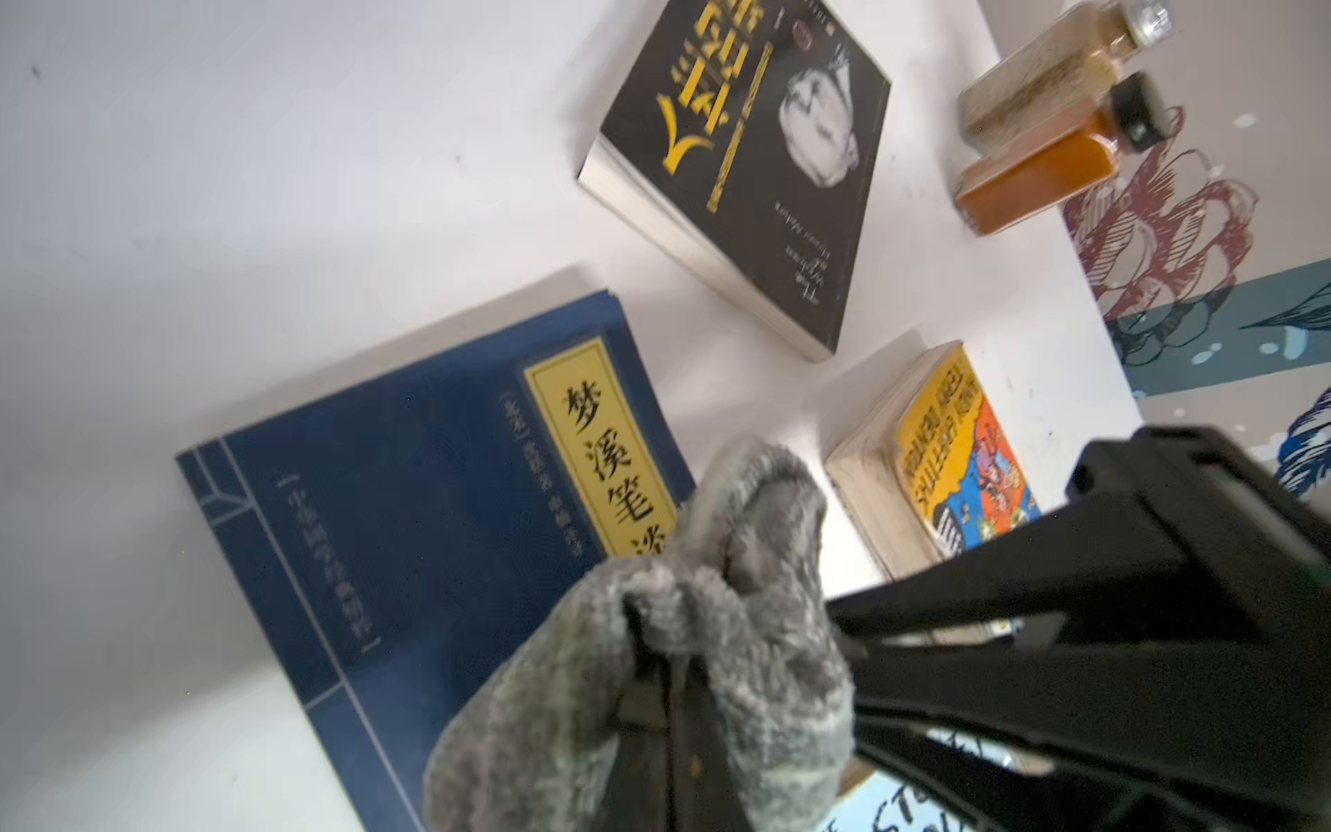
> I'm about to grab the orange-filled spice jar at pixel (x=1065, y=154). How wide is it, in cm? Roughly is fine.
about 5 cm
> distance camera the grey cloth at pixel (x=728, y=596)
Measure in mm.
about 85 mm
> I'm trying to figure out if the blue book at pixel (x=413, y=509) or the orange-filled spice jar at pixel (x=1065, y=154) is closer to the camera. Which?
the blue book
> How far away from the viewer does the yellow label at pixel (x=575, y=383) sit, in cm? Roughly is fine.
about 16 cm
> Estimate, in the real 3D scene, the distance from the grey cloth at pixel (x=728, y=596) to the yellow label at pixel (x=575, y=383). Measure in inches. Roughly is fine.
about 4 in
